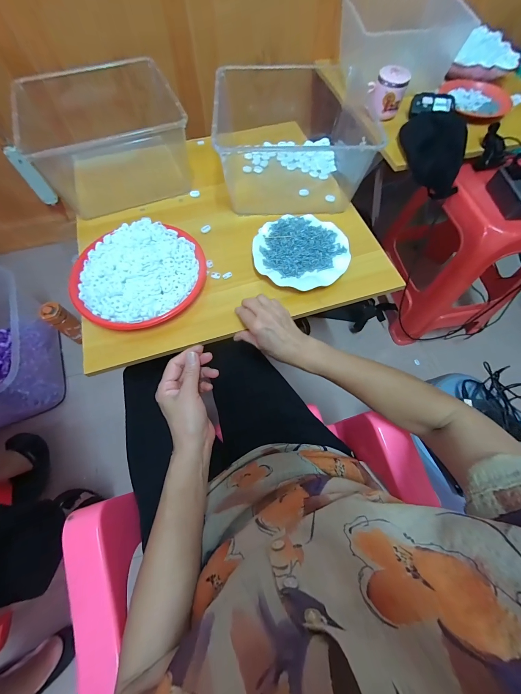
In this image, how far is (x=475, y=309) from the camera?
2.809 ft

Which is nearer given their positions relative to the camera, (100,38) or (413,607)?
(413,607)

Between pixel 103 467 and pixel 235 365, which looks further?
pixel 103 467

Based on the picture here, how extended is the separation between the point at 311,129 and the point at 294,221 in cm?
67.3

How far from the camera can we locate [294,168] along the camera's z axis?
25.15 inches

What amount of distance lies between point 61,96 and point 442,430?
4.098 feet

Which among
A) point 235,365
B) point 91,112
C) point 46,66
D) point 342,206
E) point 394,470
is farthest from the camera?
point 91,112

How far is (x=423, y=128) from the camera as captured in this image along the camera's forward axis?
643 millimetres

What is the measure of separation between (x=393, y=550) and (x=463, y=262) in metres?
0.752

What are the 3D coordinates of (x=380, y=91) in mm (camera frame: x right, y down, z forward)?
(296, -628, 658)

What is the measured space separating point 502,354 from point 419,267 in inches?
16.35

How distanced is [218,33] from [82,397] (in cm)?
117.1

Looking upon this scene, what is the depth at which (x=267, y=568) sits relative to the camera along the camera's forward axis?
0.796 feet

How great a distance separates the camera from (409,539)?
231 millimetres

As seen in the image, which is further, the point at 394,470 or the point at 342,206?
the point at 342,206

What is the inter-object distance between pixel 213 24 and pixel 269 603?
121.0cm

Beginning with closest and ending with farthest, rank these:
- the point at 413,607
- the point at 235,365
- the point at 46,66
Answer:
the point at 413,607 < the point at 235,365 < the point at 46,66

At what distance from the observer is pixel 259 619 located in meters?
0.213

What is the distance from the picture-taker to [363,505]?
26.4 cm

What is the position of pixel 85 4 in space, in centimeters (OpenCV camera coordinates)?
(-46.2, -90.4, 70.6)

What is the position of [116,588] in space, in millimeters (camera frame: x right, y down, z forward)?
(-179, 299, 331)

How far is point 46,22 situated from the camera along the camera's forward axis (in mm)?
688

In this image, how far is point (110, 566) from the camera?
334mm
